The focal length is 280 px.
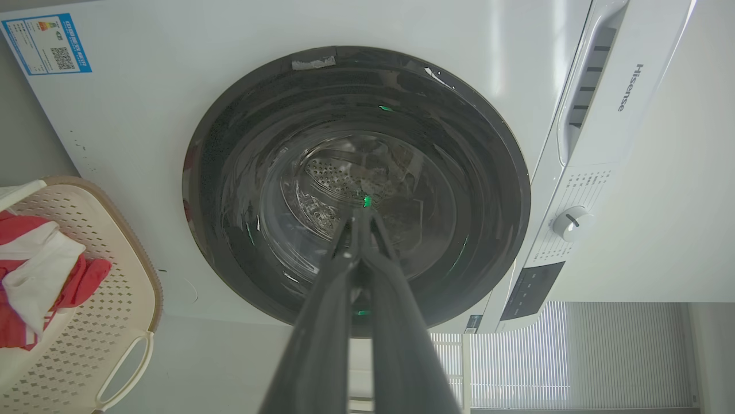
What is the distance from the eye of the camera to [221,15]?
31.8 cm

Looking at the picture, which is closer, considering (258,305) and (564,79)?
(564,79)

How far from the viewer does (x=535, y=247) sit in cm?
49.7

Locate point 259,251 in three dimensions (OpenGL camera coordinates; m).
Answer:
(-0.184, -0.093, -0.487)

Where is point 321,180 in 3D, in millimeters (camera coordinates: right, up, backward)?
(-77, 29, -482)

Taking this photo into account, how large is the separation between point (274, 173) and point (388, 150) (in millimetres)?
178

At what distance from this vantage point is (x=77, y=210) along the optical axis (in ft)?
1.280

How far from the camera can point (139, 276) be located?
47.1 cm

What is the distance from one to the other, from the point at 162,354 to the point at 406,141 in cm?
78.3

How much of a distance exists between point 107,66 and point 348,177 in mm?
365

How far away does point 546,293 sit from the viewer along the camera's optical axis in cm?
60.7

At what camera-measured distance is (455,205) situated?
1.416 ft

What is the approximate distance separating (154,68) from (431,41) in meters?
0.350

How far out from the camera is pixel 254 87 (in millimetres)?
327

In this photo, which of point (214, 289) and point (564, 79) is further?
point (214, 289)

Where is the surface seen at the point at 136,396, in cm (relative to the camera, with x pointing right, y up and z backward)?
(-51.1, -44.2, -59.2)

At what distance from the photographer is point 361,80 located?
1.065 feet

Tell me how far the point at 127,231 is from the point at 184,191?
0.124 metres

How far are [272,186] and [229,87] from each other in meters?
0.155

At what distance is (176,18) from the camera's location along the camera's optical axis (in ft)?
1.062
